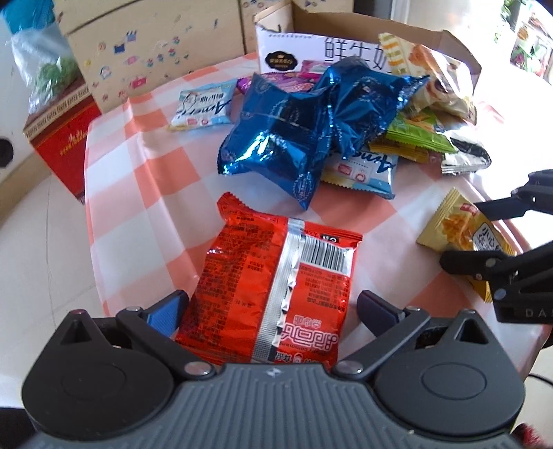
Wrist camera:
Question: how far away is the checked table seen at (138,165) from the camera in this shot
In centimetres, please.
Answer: It's roughly 21.8 centimetres from the lens.

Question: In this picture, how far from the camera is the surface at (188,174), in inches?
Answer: Somewhere near 8.2 inches.

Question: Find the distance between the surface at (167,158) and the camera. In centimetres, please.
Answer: About 22.1 centimetres.

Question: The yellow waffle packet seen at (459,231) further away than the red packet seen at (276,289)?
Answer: Yes

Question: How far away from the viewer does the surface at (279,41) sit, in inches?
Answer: Somewhere near 9.7 inches.

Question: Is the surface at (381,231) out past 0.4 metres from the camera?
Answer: No

